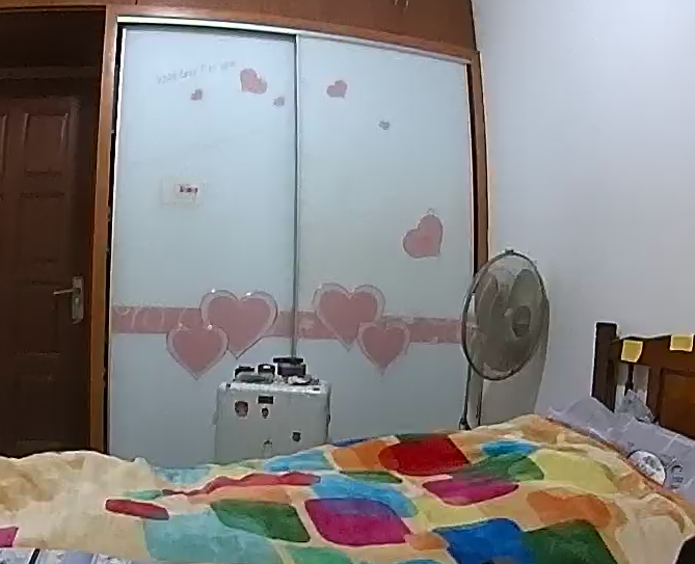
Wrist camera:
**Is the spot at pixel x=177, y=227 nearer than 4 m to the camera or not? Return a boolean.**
true

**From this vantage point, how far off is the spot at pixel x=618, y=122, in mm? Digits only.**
1852

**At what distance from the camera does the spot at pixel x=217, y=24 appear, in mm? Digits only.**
2338

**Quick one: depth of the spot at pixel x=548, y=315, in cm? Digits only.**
222.0

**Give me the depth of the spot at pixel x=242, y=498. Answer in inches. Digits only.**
37.4

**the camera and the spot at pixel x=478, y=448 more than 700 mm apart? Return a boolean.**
true

